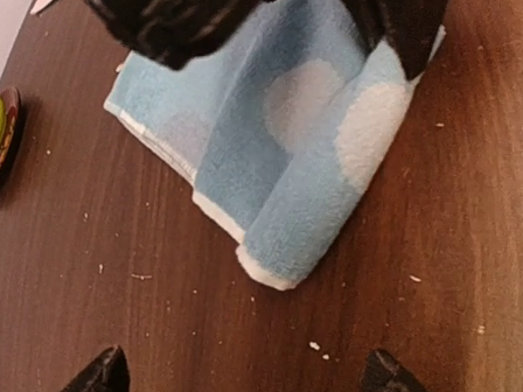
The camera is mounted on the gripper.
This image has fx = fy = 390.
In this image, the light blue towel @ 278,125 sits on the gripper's right.
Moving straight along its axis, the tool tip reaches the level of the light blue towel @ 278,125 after 116mm.
